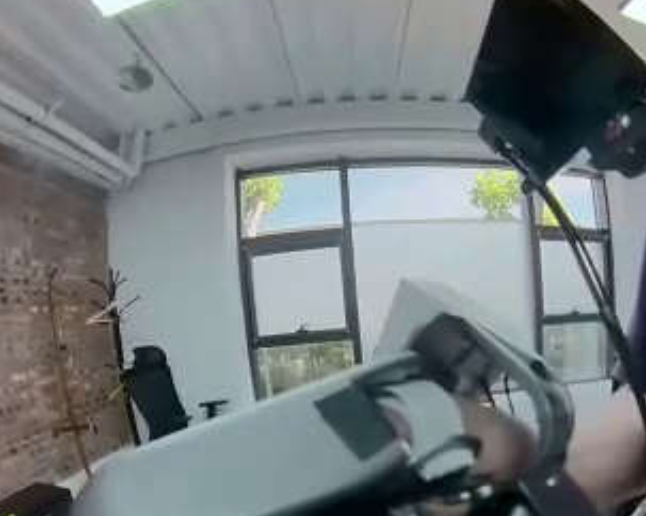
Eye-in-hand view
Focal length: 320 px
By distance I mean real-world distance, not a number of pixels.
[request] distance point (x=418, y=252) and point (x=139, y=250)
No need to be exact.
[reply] 2.3 m
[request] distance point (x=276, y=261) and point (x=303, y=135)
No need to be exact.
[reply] 1.0 m
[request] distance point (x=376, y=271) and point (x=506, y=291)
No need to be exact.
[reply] 1.2 m
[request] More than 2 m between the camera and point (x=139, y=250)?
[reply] yes
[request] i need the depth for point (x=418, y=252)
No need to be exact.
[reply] 2.7 m
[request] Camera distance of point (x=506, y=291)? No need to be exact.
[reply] 2.5 m
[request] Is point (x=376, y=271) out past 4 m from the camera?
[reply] no
